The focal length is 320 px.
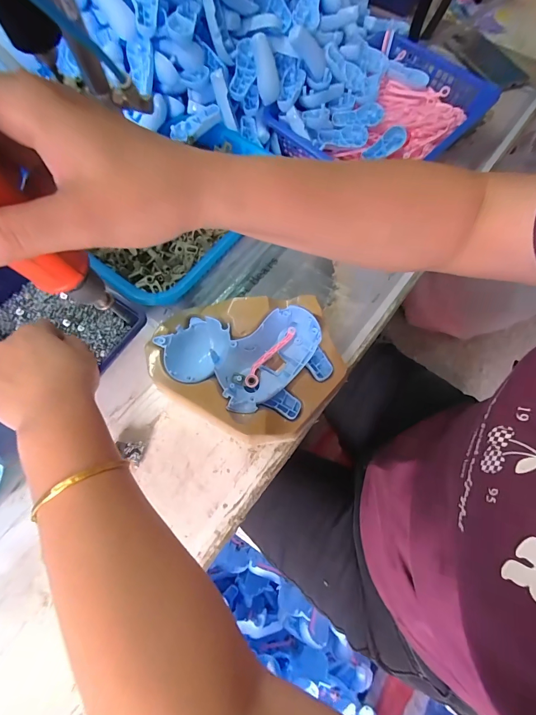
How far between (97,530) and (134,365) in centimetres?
21.8

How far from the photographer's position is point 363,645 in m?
0.389

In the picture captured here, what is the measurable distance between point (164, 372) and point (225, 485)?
130 millimetres

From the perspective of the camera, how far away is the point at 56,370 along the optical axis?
23.7 cm

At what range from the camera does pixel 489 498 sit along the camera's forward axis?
7.59 inches

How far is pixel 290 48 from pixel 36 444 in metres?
0.514

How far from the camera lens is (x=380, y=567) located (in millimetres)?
356

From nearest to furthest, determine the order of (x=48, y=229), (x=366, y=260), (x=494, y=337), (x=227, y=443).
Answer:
1. (x=48, y=229)
2. (x=366, y=260)
3. (x=227, y=443)
4. (x=494, y=337)

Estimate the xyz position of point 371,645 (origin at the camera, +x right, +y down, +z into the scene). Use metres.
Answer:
(0.123, 0.344, 0.387)

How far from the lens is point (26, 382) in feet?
0.753

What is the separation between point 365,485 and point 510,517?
0.247 meters

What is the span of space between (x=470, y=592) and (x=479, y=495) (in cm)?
5.6

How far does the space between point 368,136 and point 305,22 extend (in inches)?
6.10

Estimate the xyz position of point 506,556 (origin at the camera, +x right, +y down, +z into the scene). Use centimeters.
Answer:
(12.3, 10.3, 16.7)

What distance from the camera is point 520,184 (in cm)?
23.4

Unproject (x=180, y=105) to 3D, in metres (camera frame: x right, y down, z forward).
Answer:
(-0.113, -0.327, 0.420)

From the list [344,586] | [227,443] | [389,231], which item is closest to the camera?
[389,231]

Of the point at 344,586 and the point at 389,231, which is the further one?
the point at 344,586

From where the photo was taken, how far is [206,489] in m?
0.330

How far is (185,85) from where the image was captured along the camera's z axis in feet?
1.359

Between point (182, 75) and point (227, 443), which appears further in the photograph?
point (182, 75)

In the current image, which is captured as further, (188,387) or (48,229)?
(188,387)

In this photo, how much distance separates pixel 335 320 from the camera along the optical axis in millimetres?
400
